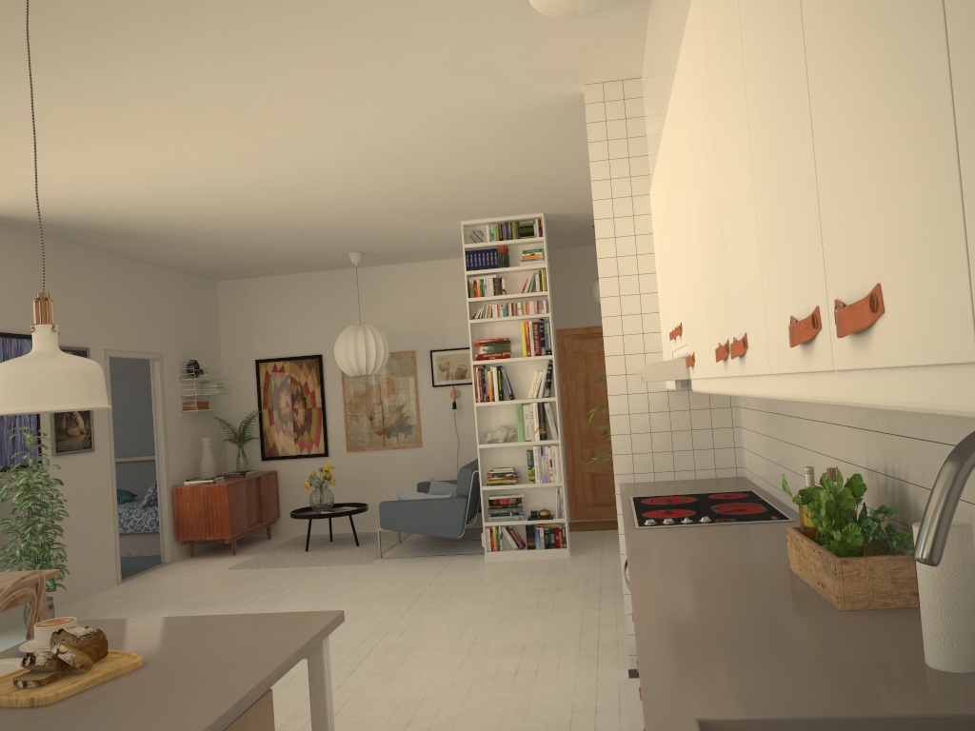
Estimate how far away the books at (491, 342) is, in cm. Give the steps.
Opposite edges: (473, 343), (510, 340)
True size ≈ 31.6 cm
Size in pixels = √((510 − 473)² + (343 − 340)²) = 37 px
Focal length ≈ 840 px
Distance from the camera = focal length × true size ÷ size in pixels = 840 × 31.6 ÷ 37 = 717.4 cm
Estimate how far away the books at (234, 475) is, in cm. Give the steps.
Opposite edges: (217, 477), (257, 472)
True size ≈ 42.6 cm
Size in pixels = √((257 − 217)² + (477 − 472)²) = 40 px
Distance from the camera = focal length × true size ÷ size in pixels = 840 × 42.6 ÷ 40 = 894.6 cm
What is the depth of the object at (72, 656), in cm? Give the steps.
Opposite edges: (54, 645), (90, 669)
True size ≈ 9.3 cm
Size in pixels = √((90 − 54)² + (669 − 645)²) = 43 px
Distance from the camera = focal length × true size ÷ size in pixels = 840 × 9.3 ÷ 43 = 181.7 cm
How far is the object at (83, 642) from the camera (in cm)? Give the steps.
Opposite edges: (52, 633), (108, 650)
True size ≈ 13.0 cm
Size in pixels = √((108 − 52)² + (650 − 633)²) = 59 px
Distance from the camera = focal length × true size ÷ size in pixels = 840 × 13.0 ÷ 59 = 185.1 cm
